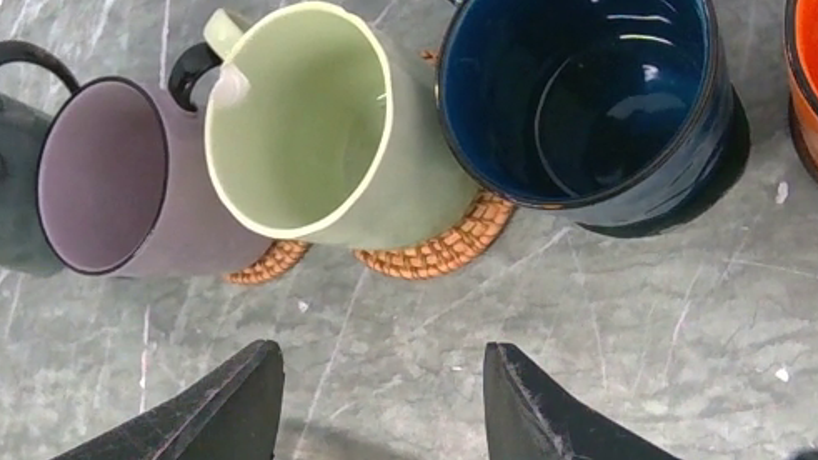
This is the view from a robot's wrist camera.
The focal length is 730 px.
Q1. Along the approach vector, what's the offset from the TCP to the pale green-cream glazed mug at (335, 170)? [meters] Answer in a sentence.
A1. The pale green-cream glazed mug at (335, 170) lies ahead of the gripper tips, along the gripper axis, by 0.175 m.

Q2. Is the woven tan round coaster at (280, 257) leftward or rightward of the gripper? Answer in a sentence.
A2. The side of the gripper that the woven tan round coaster at (280, 257) is on is the left.

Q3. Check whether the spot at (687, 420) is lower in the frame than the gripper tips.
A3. Yes.

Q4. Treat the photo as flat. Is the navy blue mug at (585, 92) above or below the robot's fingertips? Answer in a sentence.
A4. The navy blue mug at (585, 92) appears above the robot's fingertips in the photo.

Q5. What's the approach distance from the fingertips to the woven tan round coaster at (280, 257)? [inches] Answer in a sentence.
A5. Moving straight along its axis, the tool tip reaches the level of the woven tan round coaster at (280, 257) after 6.5 in.

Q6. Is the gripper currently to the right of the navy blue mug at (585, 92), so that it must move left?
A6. no

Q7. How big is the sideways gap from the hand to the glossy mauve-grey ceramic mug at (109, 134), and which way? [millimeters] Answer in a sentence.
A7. The off-center distance of the glossy mauve-grey ceramic mug at (109, 134) from the gripper centerline is 139 mm left.

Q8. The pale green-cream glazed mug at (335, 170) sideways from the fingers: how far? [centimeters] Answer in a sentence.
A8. The TCP must translate sideways to align with the pale green-cream glazed mug at (335, 170), by 3.0 cm left.

